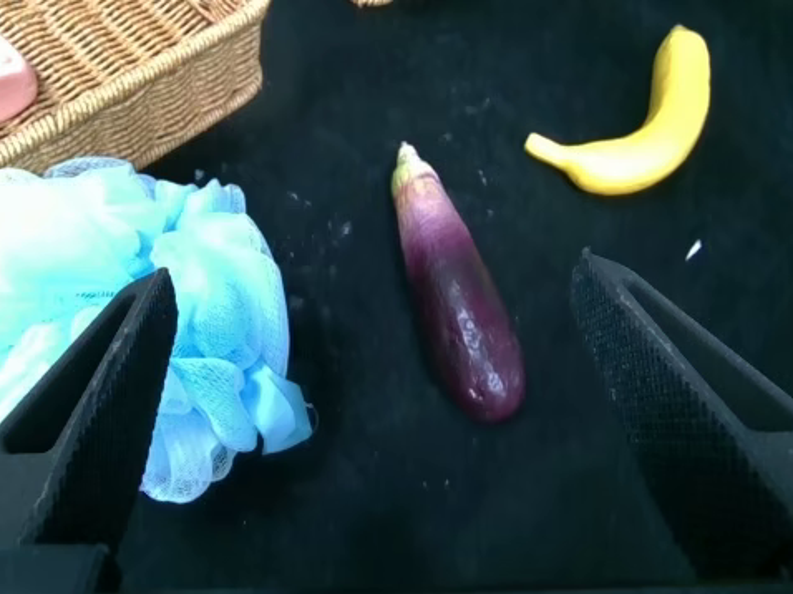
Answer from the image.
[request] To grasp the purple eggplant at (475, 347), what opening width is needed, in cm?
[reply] 3.9
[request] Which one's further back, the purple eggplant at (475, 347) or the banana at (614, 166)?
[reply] banana
